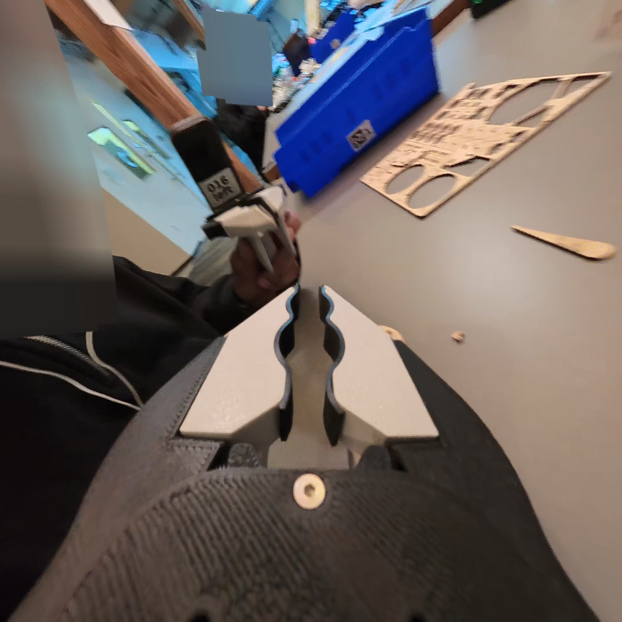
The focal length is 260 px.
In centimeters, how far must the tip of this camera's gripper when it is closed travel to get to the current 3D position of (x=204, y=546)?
12.3

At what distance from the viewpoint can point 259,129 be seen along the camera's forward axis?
72.22 inches

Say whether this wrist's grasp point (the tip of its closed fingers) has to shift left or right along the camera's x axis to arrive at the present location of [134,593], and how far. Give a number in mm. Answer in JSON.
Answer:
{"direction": "left", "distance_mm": 26}

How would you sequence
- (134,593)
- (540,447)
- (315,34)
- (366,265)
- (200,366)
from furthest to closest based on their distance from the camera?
1. (315,34)
2. (366,265)
3. (540,447)
4. (200,366)
5. (134,593)

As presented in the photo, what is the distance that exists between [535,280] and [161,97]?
202.2 cm

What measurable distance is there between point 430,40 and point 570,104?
0.242 meters

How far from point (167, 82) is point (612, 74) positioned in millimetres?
1986

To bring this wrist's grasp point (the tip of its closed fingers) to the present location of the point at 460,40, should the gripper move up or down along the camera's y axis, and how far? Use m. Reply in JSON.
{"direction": "up", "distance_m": 0.485}

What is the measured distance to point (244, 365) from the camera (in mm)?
83

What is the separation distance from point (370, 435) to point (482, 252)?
203 mm

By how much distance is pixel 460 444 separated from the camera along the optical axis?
2.43 inches

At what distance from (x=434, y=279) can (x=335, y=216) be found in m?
0.224

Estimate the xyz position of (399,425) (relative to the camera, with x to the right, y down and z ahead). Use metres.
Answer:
(0.022, 0.029, 0.066)

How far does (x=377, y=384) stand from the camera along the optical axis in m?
0.077

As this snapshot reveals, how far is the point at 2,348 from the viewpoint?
8.25 inches

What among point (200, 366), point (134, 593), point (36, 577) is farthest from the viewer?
point (36, 577)

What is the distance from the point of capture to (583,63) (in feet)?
0.832

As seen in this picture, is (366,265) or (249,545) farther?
(366,265)

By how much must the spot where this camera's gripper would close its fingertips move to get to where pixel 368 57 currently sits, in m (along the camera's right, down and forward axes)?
(0.114, -0.487, 0.363)

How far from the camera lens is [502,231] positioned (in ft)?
0.680

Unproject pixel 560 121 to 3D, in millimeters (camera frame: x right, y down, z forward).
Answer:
(222, -168, 232)

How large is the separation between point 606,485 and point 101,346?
371mm

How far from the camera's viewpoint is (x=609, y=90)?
0.218 metres

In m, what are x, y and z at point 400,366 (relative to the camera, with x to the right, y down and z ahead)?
(0.028, 0.018, 0.083)

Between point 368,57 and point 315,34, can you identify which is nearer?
point 368,57

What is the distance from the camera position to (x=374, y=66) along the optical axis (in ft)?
1.232

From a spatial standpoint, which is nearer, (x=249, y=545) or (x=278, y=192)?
(x=249, y=545)
